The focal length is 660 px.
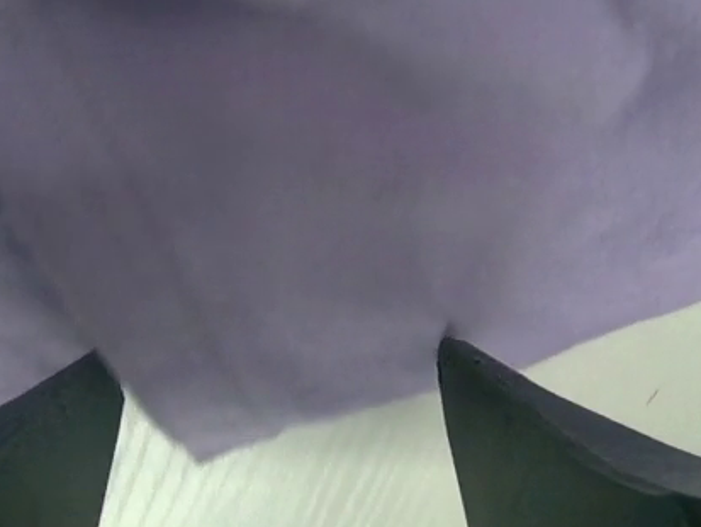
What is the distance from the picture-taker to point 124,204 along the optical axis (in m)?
0.13

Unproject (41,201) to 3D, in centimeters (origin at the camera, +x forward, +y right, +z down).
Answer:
(12.8, -6.2, -1.3)

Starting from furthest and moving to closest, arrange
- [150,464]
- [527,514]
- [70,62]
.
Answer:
[150,464]
[70,62]
[527,514]

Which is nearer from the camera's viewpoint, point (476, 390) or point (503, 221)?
point (476, 390)

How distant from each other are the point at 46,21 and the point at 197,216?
0.152 ft

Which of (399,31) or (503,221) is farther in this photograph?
(503,221)

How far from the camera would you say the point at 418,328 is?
0.522ft

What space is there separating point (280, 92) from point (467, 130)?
0.04 meters

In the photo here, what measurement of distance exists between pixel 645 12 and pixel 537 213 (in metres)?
0.04

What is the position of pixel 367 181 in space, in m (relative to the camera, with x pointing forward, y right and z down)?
(0.141, 0.003, -0.017)

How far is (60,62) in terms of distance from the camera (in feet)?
0.39

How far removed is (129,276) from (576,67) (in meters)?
0.10

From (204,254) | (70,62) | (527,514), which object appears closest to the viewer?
(527,514)

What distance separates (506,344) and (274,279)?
0.199 ft

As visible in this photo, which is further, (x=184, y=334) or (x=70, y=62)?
(x=184, y=334)

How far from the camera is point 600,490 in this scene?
7.7 cm

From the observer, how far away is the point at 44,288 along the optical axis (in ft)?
0.45

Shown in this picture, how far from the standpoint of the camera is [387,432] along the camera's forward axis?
17.1cm

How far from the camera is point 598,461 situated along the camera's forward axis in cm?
8.3

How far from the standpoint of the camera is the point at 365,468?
0.572 feet

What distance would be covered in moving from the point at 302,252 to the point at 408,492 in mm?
79

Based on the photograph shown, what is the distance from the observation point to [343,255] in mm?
147

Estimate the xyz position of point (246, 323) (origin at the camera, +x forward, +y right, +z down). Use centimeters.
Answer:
(14.9, -2.4, 1.4)
